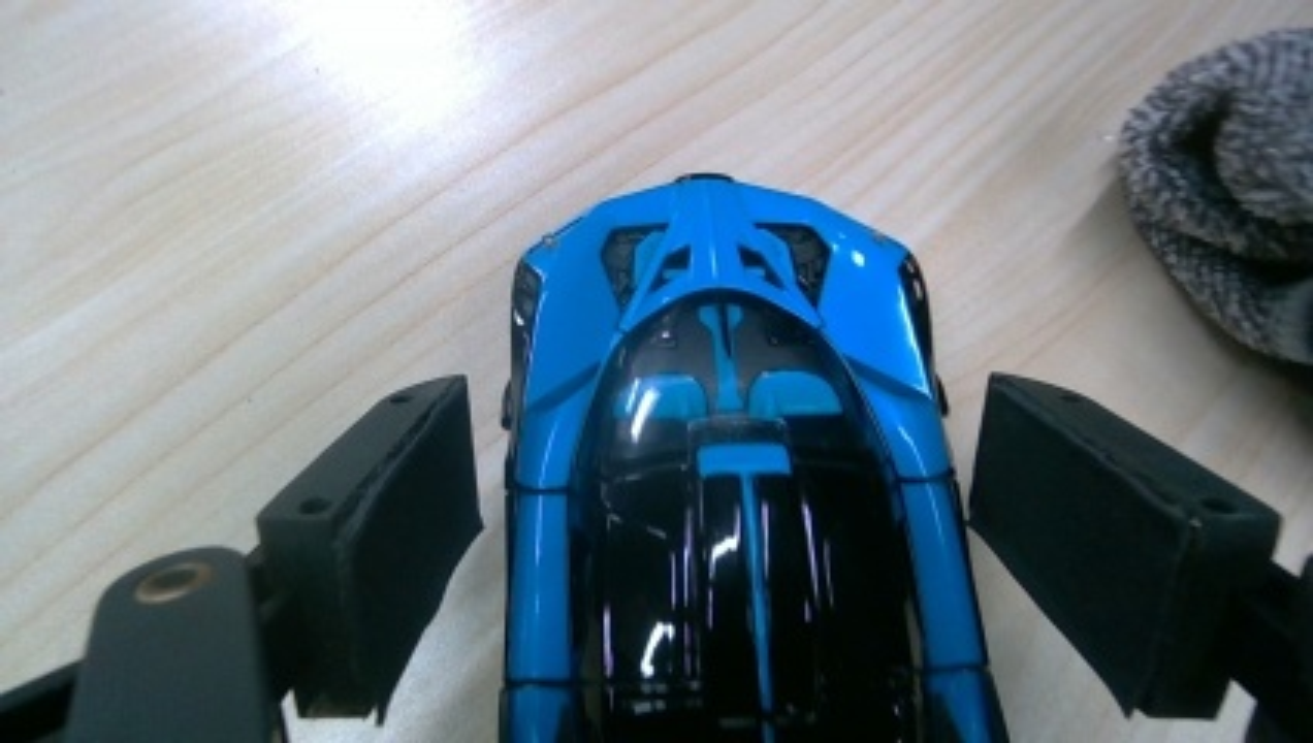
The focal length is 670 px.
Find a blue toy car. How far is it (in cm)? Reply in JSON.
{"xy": [741, 592], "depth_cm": 6.5}
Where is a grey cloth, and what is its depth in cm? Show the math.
Position in the image: (1218, 128)
Edges: (1217, 54), (1217, 320)
Apparent span = 320 − 54 = 266 px
Actual span ≈ 4.7 cm
Depth = focal length × actual span ÷ apparent span = 670 × 4.7 ÷ 266 = 11.8 cm
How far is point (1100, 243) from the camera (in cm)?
13.8
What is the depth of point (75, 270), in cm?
13.6
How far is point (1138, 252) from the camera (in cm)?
13.7
